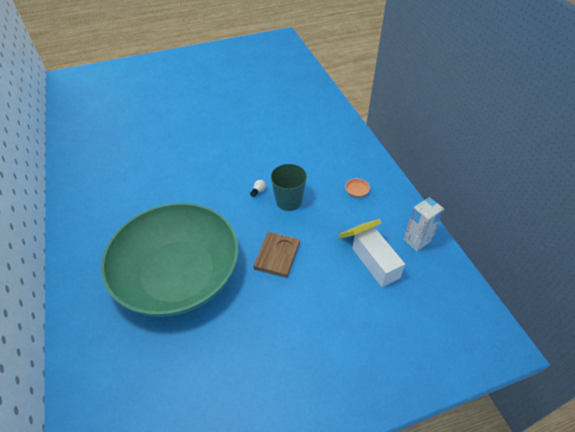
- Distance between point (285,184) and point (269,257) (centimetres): 18
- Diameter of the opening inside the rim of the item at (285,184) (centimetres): 7
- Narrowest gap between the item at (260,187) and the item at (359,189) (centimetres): 17
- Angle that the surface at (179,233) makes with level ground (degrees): 34
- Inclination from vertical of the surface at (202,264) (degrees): 90
